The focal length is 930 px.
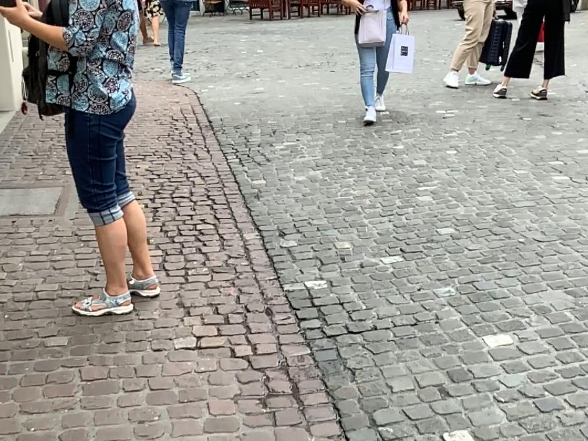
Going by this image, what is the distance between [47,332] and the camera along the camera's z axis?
372cm

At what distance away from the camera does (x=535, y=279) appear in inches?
159

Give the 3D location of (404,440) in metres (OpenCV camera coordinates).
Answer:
(0.34, 0.68, 2.85)

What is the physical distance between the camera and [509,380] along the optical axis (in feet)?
10.4

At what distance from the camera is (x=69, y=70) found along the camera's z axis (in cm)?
362

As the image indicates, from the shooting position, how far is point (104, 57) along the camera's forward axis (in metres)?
3.57

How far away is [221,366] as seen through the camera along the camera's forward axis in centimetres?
340

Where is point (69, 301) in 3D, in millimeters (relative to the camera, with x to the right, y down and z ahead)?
(-969, 350, 4031)

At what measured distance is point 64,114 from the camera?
148 inches

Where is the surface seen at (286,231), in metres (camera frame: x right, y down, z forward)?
(-0.04, 0.06, 4.89)

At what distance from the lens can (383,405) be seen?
121 inches

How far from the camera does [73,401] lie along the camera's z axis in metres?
3.12
